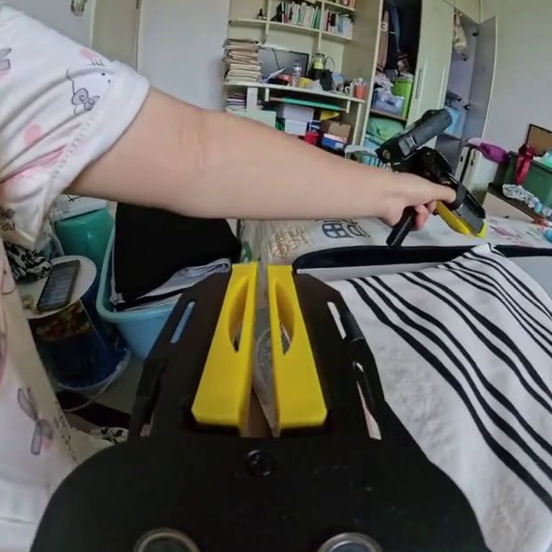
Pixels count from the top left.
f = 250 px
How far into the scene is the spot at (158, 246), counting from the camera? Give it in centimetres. 70.9cm.
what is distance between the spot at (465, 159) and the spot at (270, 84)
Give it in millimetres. 2482mm.
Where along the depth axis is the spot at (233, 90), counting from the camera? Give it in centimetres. 246.9cm.
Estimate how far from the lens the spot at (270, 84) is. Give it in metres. 2.278m.
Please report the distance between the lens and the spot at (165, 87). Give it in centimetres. 252.9cm.
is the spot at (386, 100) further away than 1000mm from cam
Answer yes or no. Yes.
